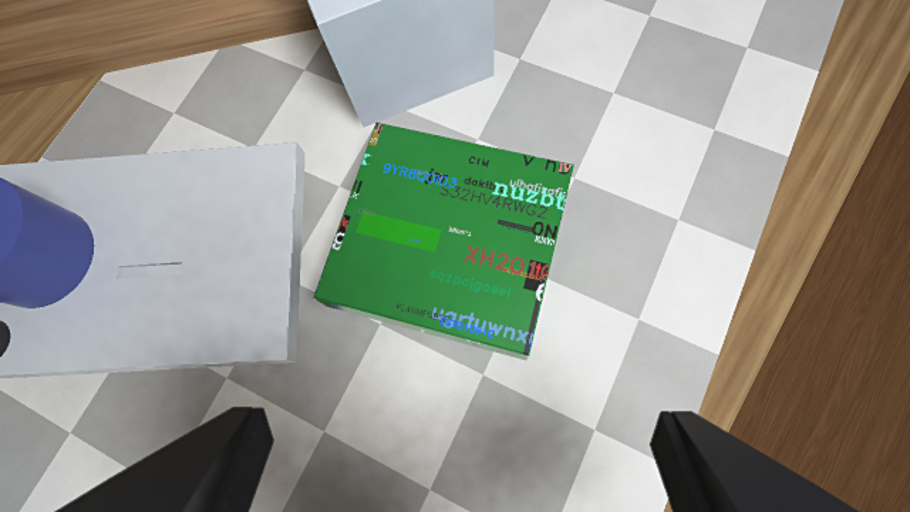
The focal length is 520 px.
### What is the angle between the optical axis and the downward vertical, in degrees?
17 deg.

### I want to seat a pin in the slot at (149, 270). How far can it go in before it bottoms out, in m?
0.003 meters.

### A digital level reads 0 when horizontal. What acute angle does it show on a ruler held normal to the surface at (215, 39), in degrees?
0 deg.

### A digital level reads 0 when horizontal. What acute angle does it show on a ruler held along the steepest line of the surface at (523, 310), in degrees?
0 deg.

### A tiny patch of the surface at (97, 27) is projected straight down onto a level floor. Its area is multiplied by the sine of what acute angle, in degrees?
90 deg.

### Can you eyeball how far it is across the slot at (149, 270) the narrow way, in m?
0.007 meters.

